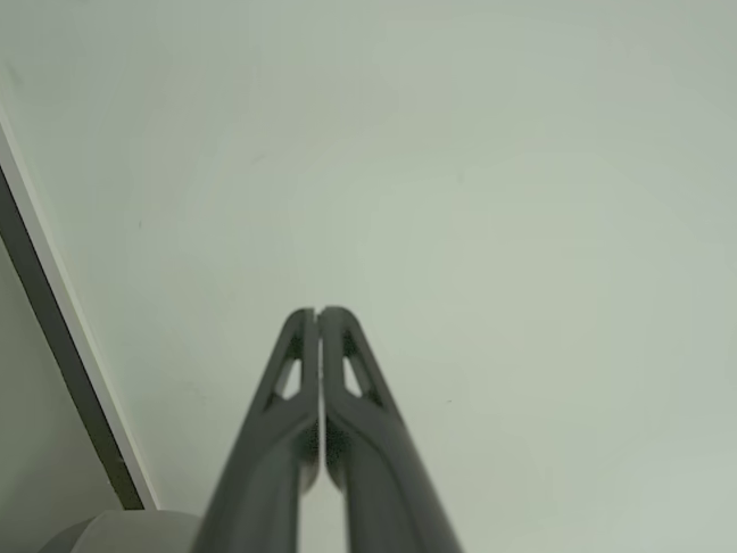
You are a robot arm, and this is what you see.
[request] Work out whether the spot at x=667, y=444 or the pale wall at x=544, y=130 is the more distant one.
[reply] spot at x=667, y=444
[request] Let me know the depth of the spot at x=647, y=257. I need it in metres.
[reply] 0.743
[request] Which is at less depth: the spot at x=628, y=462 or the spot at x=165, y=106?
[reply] spot at x=165, y=106
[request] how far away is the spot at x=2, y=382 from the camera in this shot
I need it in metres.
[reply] 0.684
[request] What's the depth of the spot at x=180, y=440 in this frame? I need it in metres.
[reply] 0.895
